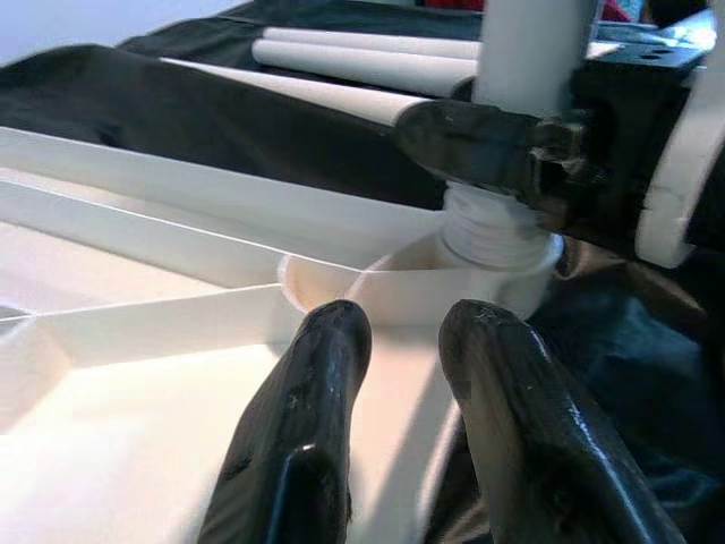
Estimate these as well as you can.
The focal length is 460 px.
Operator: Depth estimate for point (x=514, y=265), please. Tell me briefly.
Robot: Point (x=514, y=265) is at a depth of 19.1 cm.
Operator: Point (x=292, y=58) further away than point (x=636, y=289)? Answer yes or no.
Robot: yes
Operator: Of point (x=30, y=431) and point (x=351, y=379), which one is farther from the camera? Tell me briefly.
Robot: Seen from the camera, of point (x=351, y=379) and point (x=30, y=431) the further one is point (x=30, y=431).
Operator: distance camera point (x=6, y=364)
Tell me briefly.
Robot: Measured from the camera, point (x=6, y=364) is 16.3 cm away.
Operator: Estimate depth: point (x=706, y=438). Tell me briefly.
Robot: The distance from the camera to point (x=706, y=438) is 15.8 cm.
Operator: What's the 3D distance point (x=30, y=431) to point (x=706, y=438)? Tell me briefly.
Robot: Measured point to point, point (x=30, y=431) and point (x=706, y=438) are 23.5 cm apart.
